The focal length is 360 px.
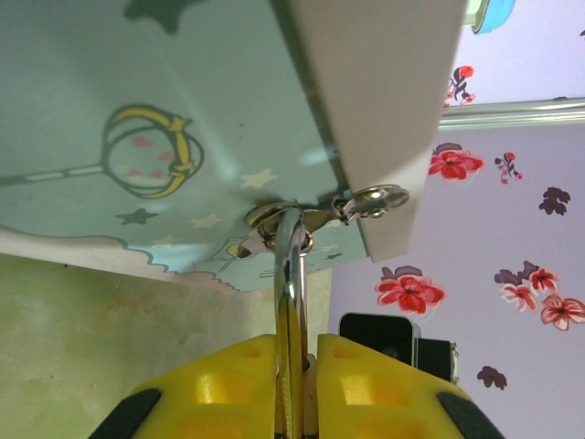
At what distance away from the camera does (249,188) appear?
6.8cm

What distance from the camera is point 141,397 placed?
2.47 inches

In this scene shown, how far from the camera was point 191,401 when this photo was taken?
6.6 cm

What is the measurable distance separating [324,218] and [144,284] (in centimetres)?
10.4

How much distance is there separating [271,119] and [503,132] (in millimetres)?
811

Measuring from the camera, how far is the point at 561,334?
0.571m

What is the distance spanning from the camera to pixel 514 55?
604mm

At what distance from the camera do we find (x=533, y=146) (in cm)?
69.4

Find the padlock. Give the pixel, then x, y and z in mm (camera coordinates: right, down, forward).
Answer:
[291,301], at (0, 17, 74)

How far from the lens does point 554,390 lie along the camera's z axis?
546 mm

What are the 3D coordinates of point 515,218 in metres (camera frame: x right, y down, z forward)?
(0.411, -0.002, 0.655)

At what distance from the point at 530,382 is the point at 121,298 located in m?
0.646

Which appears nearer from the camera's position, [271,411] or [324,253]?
[271,411]

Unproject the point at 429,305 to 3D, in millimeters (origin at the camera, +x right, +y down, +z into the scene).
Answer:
(242, 152, 634)

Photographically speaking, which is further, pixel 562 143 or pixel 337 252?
pixel 562 143

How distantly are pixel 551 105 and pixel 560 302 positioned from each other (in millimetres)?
371

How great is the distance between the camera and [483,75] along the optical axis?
0.652 metres

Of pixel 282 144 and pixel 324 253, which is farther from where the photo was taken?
pixel 324 253
